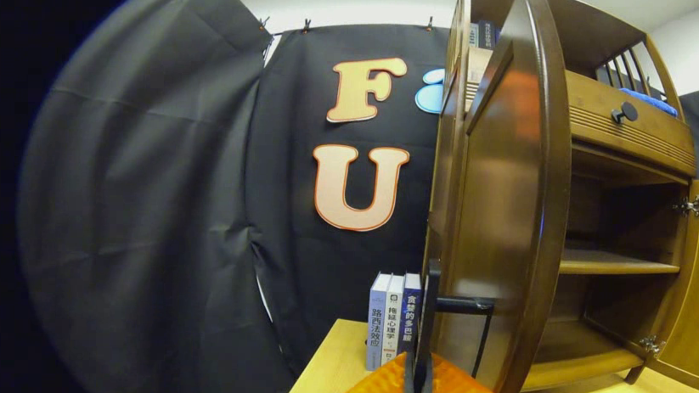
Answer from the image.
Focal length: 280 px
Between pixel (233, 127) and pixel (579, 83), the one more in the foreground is pixel (579, 83).
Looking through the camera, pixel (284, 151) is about one thousand nine millimetres away.
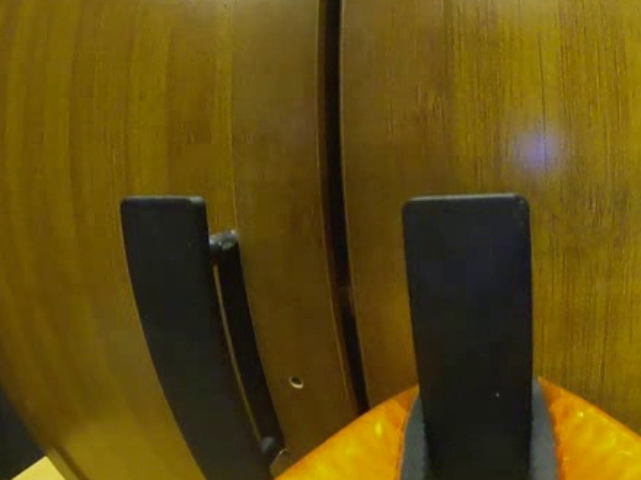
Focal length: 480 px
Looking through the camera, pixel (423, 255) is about one hundred eight millimetres away.
